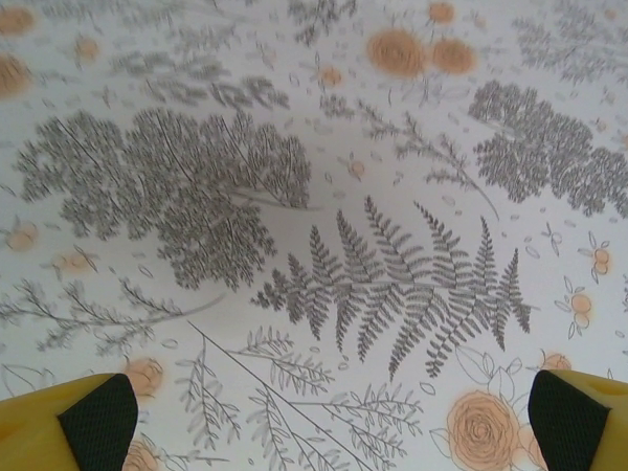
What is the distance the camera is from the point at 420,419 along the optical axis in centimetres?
20.6

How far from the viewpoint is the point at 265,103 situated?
0.251 m

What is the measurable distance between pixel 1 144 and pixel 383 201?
21.1 centimetres

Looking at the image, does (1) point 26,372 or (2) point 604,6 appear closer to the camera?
(1) point 26,372

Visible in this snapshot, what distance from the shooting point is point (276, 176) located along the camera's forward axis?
0.237 metres

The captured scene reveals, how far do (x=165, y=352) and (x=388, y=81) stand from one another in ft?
0.695

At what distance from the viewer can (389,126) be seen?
258 mm

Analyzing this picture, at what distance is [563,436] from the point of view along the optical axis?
8.0 cm

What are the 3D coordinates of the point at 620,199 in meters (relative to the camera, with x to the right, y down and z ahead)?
(0.205, -0.024, 0.265)

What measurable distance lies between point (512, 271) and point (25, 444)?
239 millimetres

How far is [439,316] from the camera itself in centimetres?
22.4

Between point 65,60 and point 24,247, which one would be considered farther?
point 65,60

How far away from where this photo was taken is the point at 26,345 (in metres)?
0.192

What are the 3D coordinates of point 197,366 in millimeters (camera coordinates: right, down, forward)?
(-57, 64, 199)

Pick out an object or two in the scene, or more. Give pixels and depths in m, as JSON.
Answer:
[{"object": "bare tablecloth", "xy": [331, 147], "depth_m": 0.247}]

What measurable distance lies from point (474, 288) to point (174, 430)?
0.174 m

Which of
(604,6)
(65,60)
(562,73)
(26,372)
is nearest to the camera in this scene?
(26,372)

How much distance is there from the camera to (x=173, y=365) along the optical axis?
198mm
